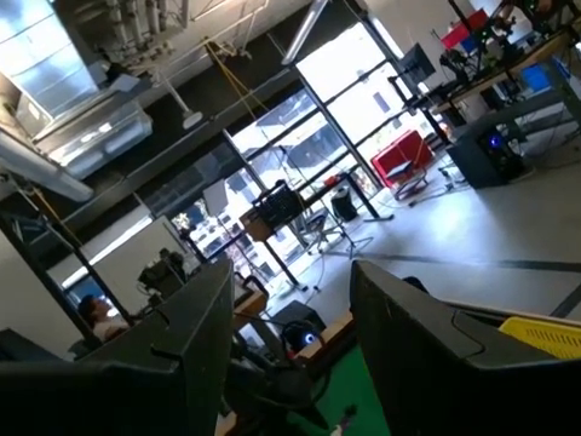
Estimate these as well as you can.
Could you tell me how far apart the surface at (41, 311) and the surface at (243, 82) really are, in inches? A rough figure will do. 128 in
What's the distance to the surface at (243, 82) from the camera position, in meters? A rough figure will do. 4.66 m
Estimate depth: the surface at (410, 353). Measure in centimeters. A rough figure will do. 8 cm
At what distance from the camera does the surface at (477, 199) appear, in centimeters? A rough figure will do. 369 cm
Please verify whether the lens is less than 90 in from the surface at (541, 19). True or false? False
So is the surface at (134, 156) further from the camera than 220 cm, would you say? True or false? True
